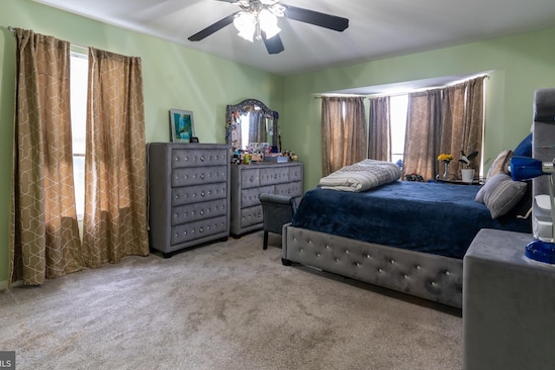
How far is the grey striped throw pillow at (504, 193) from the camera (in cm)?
193.5
